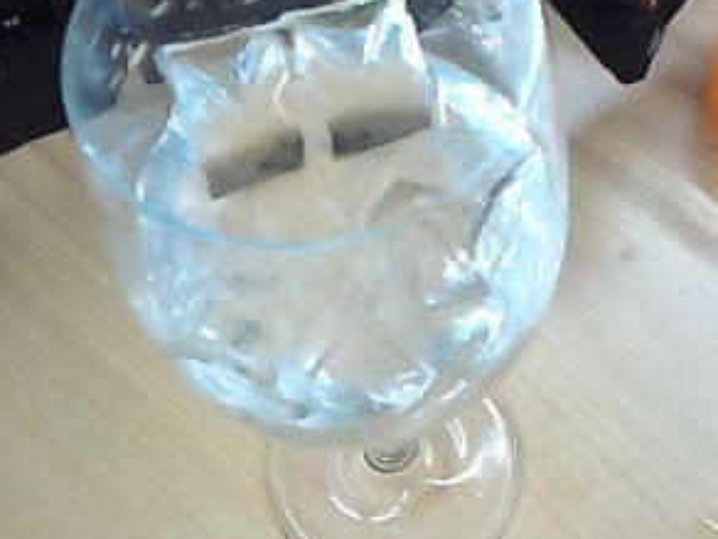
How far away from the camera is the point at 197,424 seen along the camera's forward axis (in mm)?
338

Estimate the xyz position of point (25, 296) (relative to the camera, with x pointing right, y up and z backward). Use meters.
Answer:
(-0.108, -0.009, -0.362)

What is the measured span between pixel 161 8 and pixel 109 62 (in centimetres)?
1.3

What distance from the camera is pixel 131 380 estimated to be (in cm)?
34.6

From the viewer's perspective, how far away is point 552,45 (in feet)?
1.27

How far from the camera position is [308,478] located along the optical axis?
12.84 inches

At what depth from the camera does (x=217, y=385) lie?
0.581 feet

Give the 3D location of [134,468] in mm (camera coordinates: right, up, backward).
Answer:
(-68, -60, -334)

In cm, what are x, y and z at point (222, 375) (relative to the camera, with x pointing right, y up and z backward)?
(-2.1, -1.7, -17.5)

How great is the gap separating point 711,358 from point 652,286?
2.8cm

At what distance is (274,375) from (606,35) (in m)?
0.17

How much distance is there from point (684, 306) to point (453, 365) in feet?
0.60

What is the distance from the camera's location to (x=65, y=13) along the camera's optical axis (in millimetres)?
274

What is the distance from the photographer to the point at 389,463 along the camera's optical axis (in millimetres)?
325

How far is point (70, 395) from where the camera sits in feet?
1.14

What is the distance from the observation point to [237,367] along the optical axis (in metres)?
0.17

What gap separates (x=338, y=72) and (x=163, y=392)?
0.19m

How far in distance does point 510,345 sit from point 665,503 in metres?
0.16
